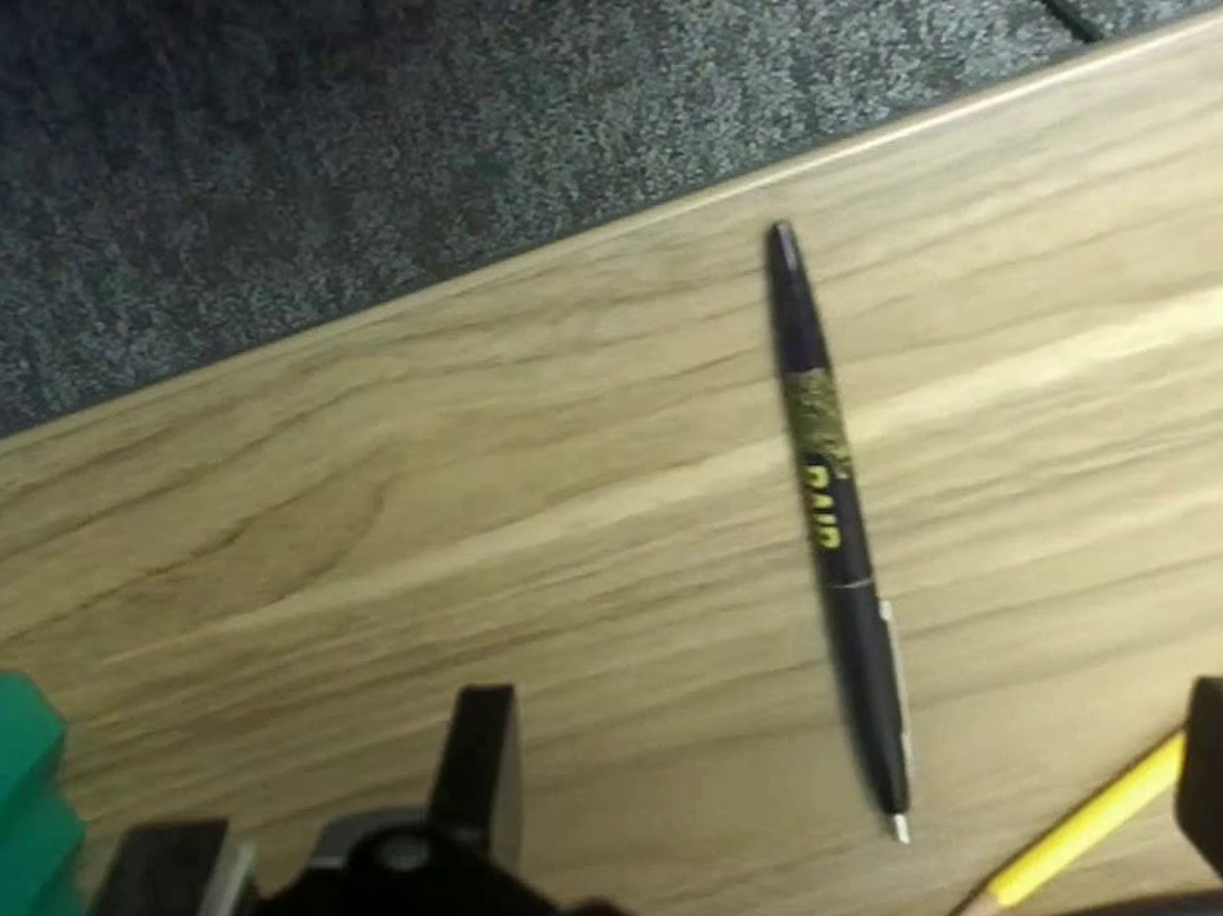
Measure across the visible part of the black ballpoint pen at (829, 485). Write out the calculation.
Physical size ≈ 13.6 cm
Endpoints: (774, 223), (904, 844)
Size in the image = sqrt((904 - 774)^2 + (844 - 223)^2) = 634 px
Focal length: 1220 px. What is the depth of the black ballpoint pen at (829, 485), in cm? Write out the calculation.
Depth = focal length * physical size / size in the image = 1220 * 13.6 / 634 = 26.2 cm
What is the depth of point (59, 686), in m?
0.268
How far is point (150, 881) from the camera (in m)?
0.106
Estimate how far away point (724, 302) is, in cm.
23.8
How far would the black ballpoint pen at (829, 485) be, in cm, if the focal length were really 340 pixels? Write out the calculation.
Depth = focal length * physical size / size in the image = 340 * 13.6 / 634 = 7.3 cm
